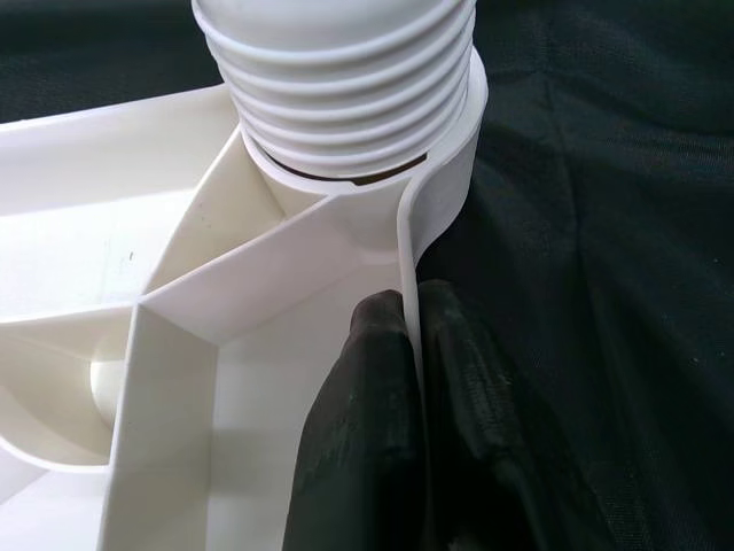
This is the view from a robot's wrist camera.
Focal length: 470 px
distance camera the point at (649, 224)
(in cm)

~11.7 cm

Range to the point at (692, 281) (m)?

~0.108 m

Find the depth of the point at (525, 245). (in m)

~0.120 m

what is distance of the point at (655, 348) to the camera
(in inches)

~4.0 in

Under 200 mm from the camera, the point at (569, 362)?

yes

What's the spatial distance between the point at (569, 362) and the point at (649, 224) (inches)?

~1.7 in

